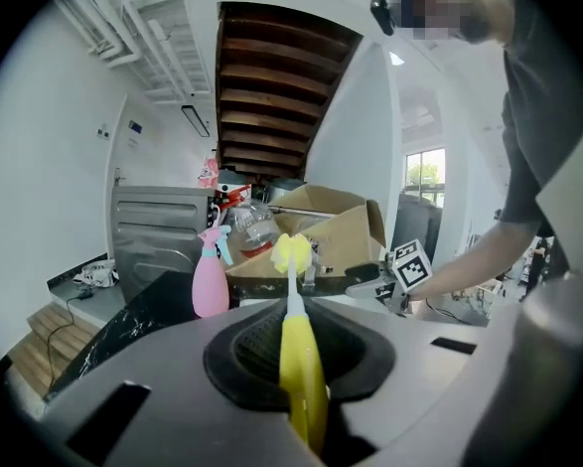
need distance point (x=244, y=136) to point (x=260, y=230)
(in mm) Roughly is fine. Use a full sentence. Point (x=260, y=230) lies at a distance from point (x=244, y=136) of about 1678mm.
In this picture, how far from the camera is point (x=260, y=230)? (in mm) Roughly is fine. Use a full sentence. The range from the camera to point (x=260, y=230) is 715mm.
What depth would a depth sensor at the camera report for point (x=257, y=301)? (in mm) Roughly is fine. Use a full sentence. Along the camera's viewing axis, point (x=257, y=301) is 409mm out.
Is it point (x=304, y=196) or point (x=328, y=176) that's closer to the camera? Use a full sentence. Of point (x=304, y=196) and point (x=328, y=176), the lower depth value goes to point (x=304, y=196).
From the camera, how far is point (x=244, y=136)? (in mm) Roughly is fine. Use a full sentence. Point (x=244, y=136) lies at roughly 1715mm from the camera.
Please identify which of point (x=382, y=172) and point (x=346, y=105) is nearest the camera. Use a full sentence. In this photo, of point (x=382, y=172) and point (x=346, y=105), the one closer to the camera is point (x=382, y=172).
Estimate, in the real 3D scene, the distance from point (x=304, y=196) to point (x=382, y=172). (in mm) Roughly is fine. Use a full sentence. Going straight from point (x=304, y=196) to point (x=382, y=172) covers 568mm.
